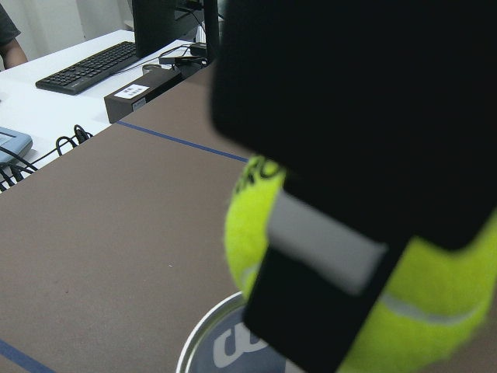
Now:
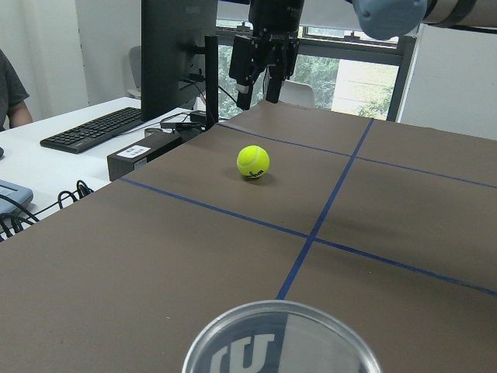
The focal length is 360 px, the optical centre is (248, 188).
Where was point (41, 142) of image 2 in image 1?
[36, 84]
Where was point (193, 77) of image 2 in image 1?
[190, 5]
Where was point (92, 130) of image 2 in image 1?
[88, 69]
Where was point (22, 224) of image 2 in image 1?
[22, 173]
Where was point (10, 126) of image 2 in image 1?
[5, 66]
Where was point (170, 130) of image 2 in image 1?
[169, 66]
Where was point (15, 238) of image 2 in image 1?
[15, 189]
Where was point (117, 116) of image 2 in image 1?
[113, 52]
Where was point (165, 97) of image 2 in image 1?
[161, 29]
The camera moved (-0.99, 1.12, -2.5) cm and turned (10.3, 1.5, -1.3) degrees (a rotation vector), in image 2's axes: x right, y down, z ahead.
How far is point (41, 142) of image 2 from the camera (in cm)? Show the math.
Match in image 1: (36, 84)
Lens distortion: small
Without the rotation = (36, 84) rotated by (-10.3, -1.5, 1.3) degrees = (33, 146)
Parallax in x = 33 − 41 = -8 px, too small to triangulate
Depth ≈ 107.4 cm
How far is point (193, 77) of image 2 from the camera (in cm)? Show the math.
Match in image 1: (190, 5)
Lens distortion: small
Without the rotation = (190, 5) rotated by (-10.3, -1.5, 1.3) degrees = (188, 79)
Parallax in x = 188 − 193 = -5 px, too small to triangulate
Depth ≈ 113.9 cm
